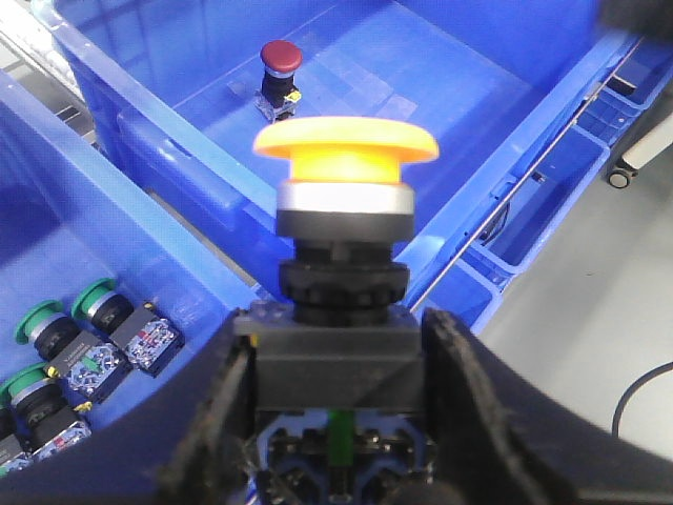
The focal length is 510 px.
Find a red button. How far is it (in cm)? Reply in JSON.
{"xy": [281, 55], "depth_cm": 48.0}
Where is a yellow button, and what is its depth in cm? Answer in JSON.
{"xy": [328, 149], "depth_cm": 10.3}
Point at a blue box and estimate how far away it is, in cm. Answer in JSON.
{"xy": [80, 225], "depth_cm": 39.3}
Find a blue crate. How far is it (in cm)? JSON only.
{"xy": [491, 76], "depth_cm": 61.2}
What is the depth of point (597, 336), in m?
1.353
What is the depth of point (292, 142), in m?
0.102
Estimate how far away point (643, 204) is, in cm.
161.4
